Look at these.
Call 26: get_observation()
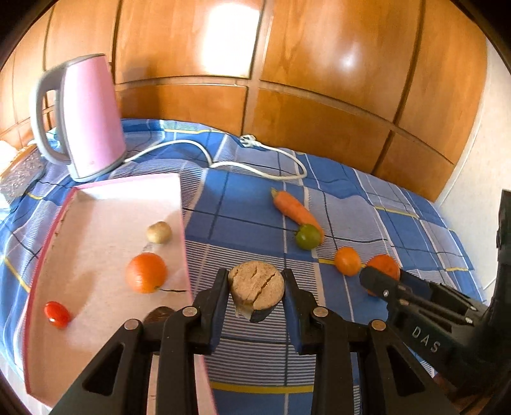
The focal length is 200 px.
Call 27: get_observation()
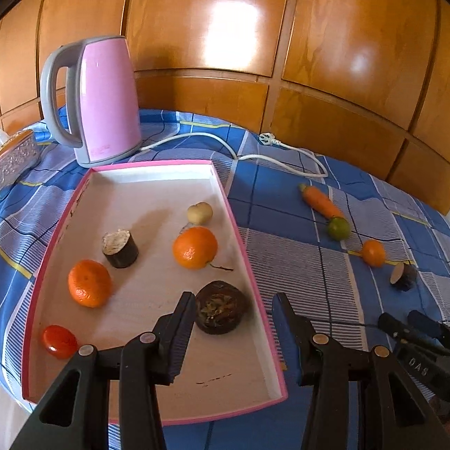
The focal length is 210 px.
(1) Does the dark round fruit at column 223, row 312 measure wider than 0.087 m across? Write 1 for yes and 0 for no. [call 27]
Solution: 0
